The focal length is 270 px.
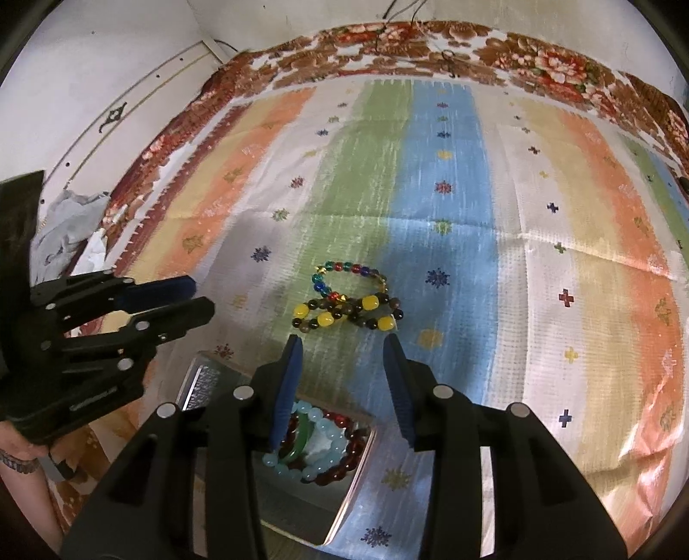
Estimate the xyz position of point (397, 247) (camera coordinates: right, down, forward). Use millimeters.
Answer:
(53, -31, 258)

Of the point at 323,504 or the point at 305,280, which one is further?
the point at 305,280

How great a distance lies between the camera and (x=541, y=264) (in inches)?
8.33

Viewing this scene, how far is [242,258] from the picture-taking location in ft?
0.964

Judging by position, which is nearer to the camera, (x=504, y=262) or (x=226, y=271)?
(x=504, y=262)

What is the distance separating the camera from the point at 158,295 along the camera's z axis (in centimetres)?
13.9

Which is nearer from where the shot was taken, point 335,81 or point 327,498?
point 327,498

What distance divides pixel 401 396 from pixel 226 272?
0.861ft

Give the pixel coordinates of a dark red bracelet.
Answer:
(344, 463)

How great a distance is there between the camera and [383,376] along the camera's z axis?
203 mm

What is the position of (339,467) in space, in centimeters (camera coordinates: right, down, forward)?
(-0.3, 14.7, 16.8)

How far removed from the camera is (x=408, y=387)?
3.24 inches

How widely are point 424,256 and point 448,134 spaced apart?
0.721ft

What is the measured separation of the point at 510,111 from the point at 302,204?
418 millimetres

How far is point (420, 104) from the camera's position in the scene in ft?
1.256

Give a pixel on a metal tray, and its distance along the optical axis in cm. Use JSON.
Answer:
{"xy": [301, 499], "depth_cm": 16.0}

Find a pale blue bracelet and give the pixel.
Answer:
(321, 452)

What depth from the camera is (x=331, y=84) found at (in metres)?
0.494

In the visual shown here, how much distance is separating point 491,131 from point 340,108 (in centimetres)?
27.2

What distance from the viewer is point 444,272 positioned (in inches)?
9.21
